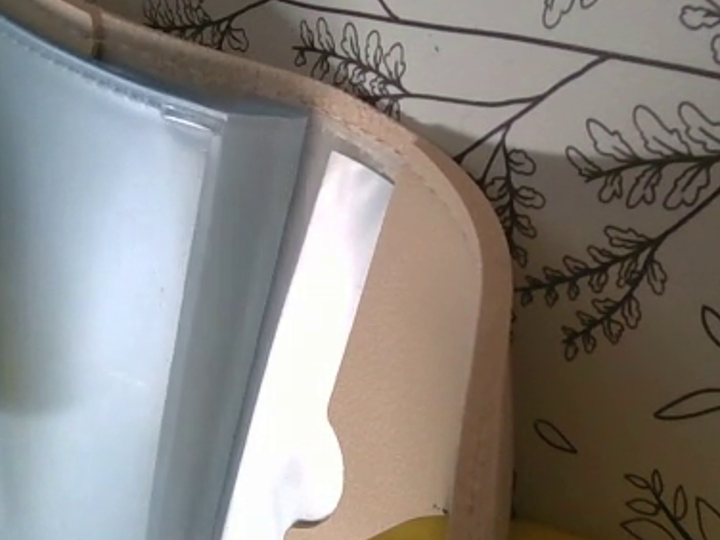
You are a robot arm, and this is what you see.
- How long would a straight line from the spot at [249, 48] to the spot at [52, 533] be?
[A] 8.9 cm
[B] 1.3 cm
[C] 4.7 cm
[D] 2.4 cm
- A
- What's the camera depth reading for the spot at [200, 255]?
[A] 9.8 cm
[B] 20.8 cm
[C] 4.6 cm
- A
- Determine the additional camera distance of the spot at [249, 48] over the spot at [646, 326].
[A] 1.8 cm
[B] 3.2 cm
[C] 5.6 cm
- B
